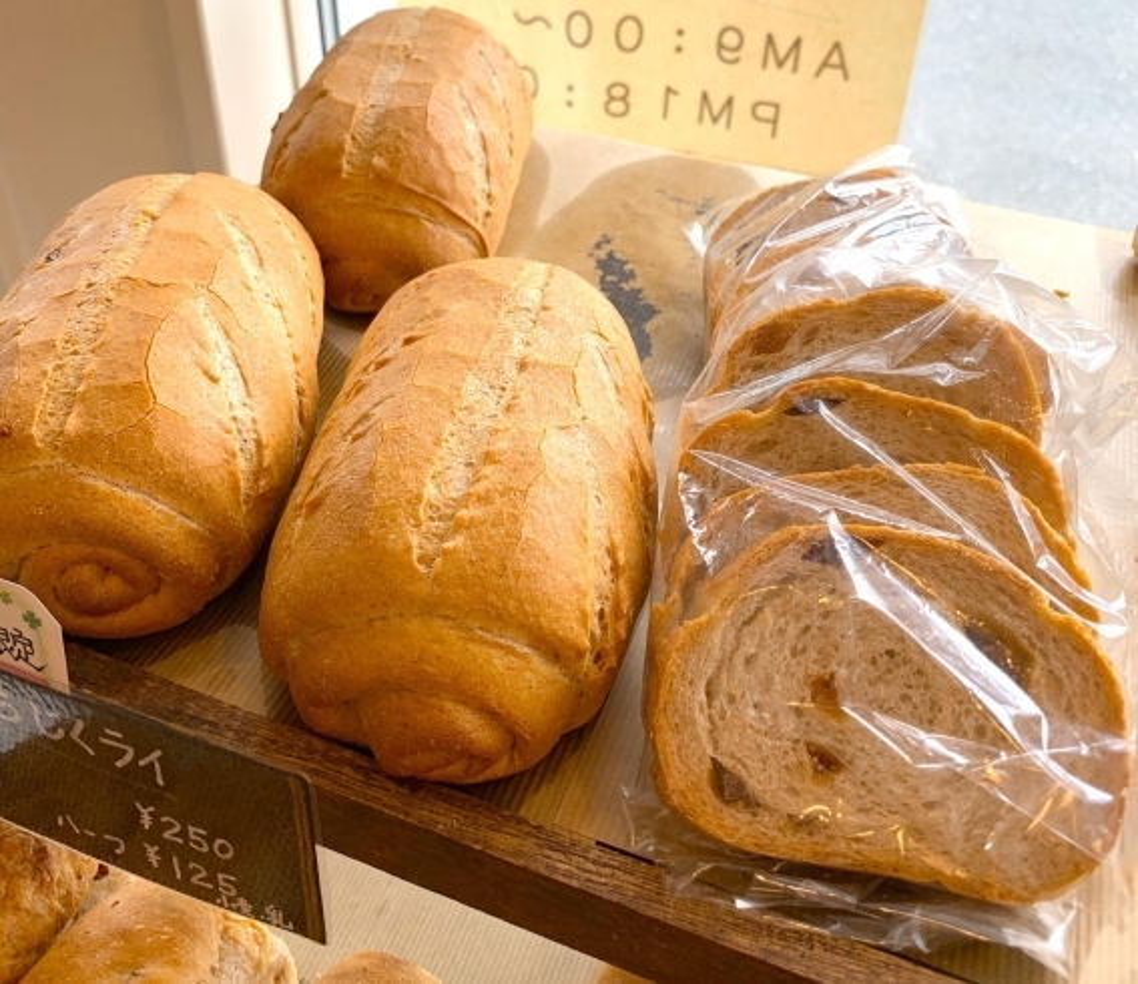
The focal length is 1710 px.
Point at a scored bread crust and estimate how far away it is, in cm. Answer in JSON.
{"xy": [470, 525], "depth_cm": 43.8}
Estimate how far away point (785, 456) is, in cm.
47.3
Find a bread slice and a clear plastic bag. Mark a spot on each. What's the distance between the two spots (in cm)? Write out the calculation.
Bread slice: at (892, 715), depth ≈ 40.8 cm
Clear plastic bag: at (888, 583), depth ≈ 40.8 cm
Difference in the image plane ≈ 3.2 cm
Depth difference = 40.8 − 40.8 = 0.0 cm
Distance = √(difference in the image plane² + depth difference²) = √(3.2² + 0.0²) = 3.2 cm
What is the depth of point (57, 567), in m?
0.463
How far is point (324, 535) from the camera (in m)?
0.447
